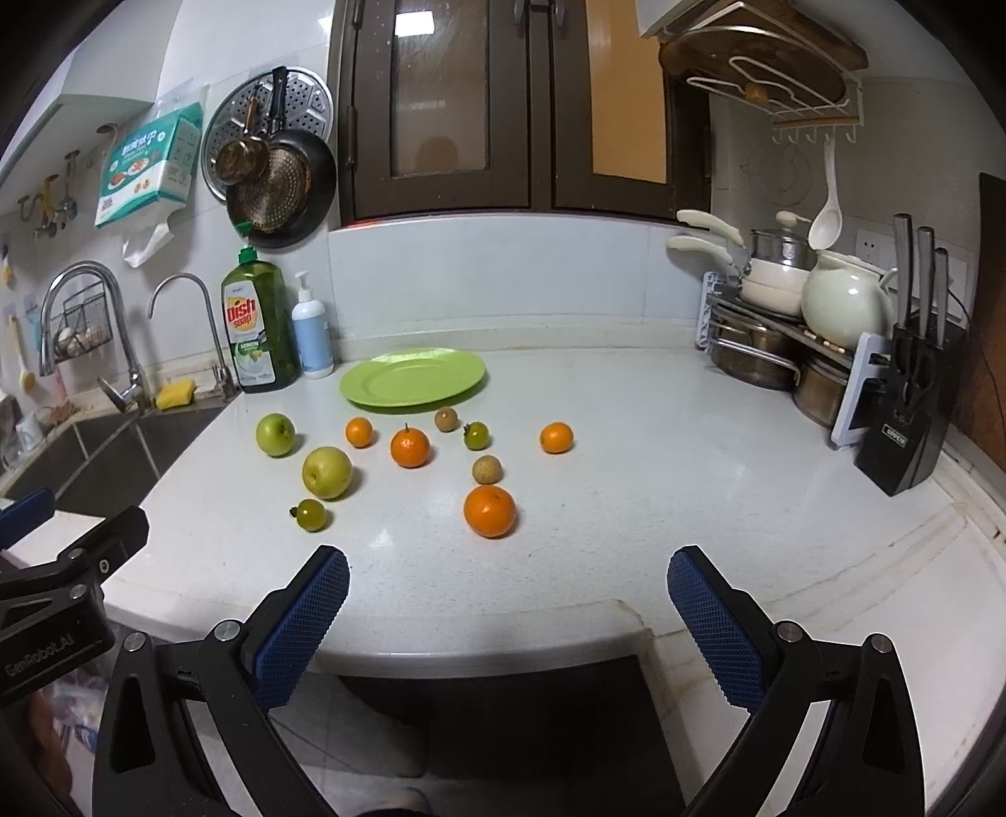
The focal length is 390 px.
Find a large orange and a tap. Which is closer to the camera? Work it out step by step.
Large orange: at (490, 511), depth ≈ 29.2 cm
Tap: at (221, 372), depth ≈ 57.4 cm
Comparison: 29.2 < 57.4
Answer: large orange
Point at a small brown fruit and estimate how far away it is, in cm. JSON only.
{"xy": [487, 469], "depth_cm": 35.7}
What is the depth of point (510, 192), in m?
0.635
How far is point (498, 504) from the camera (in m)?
0.295
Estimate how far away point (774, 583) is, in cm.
24.1
